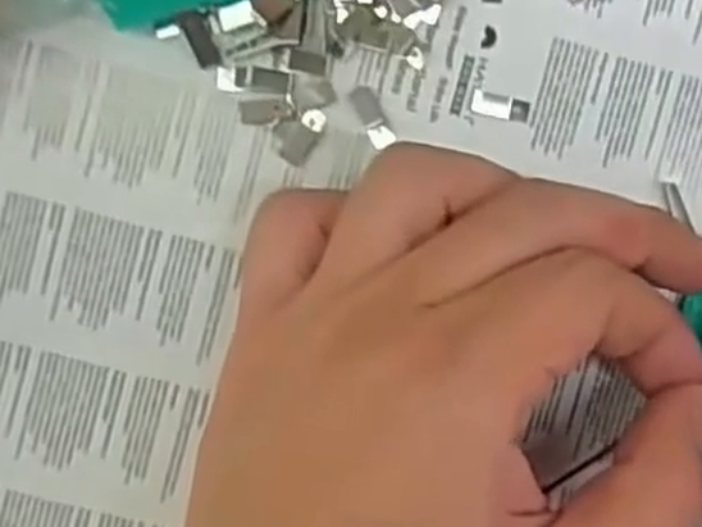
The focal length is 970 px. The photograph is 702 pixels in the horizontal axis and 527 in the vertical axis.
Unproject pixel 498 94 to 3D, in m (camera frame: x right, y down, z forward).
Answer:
(0.036, -0.040, 0.230)

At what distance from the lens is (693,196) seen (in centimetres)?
22.5

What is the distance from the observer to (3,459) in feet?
0.819

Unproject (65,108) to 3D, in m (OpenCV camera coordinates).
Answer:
(-0.065, -0.036, 0.242)

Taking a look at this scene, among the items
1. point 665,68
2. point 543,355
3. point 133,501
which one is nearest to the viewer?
point 543,355

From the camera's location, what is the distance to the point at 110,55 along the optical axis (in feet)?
0.785

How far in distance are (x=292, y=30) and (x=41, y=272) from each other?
0.083 m

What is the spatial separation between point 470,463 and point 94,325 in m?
0.110

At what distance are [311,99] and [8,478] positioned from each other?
0.117 metres

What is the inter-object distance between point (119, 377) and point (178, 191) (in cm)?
4.7

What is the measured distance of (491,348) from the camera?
0.582 feet

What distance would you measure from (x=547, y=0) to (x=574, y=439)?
0.106m

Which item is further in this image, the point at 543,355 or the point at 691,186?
the point at 691,186

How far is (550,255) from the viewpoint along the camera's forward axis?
0.648 feet

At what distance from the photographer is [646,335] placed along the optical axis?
20.1 centimetres

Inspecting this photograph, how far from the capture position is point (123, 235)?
24.2 cm

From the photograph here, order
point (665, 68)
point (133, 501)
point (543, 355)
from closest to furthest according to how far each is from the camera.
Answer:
point (543, 355), point (665, 68), point (133, 501)

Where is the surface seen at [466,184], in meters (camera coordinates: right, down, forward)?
(0.025, -0.017, 0.208)

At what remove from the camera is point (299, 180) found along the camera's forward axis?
0.236 m

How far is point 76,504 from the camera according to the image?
248 millimetres

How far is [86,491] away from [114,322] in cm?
4.2

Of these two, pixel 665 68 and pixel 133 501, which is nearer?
pixel 665 68
